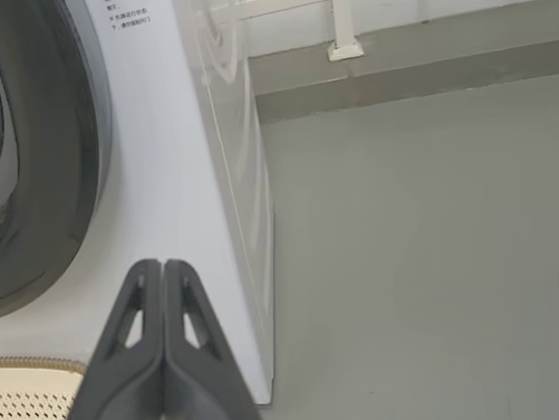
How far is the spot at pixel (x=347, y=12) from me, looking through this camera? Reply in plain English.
Seen from the camera, the spot at pixel (x=347, y=12) lies at a depth of 113.5 cm.
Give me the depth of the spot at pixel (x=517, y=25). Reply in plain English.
The spot at pixel (x=517, y=25) has a depth from the camera of 122.0 cm.
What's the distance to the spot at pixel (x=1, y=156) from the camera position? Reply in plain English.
The z-distance from the camera to the spot at pixel (x=1, y=156) is 38.1 cm.
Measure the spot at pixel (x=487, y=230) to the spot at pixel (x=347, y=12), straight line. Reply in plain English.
The straight-line distance between the spot at pixel (x=487, y=230) and the spot at pixel (x=347, y=12) is 54.3 cm.
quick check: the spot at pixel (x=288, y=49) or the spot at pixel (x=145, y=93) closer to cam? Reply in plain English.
Comparing how far the spot at pixel (x=288, y=49) and the spot at pixel (x=145, y=93) are from the camera, the nearer is the spot at pixel (x=145, y=93).
